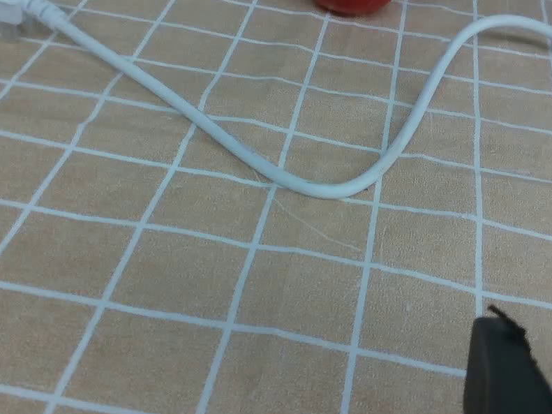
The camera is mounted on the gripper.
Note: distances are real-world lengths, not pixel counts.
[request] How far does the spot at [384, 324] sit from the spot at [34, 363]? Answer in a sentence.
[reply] It's about 11.9 centimeters.
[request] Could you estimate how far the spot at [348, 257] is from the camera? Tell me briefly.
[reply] 25.2 centimeters or so.
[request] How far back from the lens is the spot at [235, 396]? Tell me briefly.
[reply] Approximately 20.7 centimeters.
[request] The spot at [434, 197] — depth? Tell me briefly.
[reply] Close to 28.4 centimeters.
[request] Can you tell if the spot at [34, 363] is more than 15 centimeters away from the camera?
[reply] yes
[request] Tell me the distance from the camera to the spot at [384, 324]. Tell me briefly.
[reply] About 23.2 centimeters from the camera.
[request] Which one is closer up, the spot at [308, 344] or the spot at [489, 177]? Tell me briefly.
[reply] The spot at [308, 344], it seems.
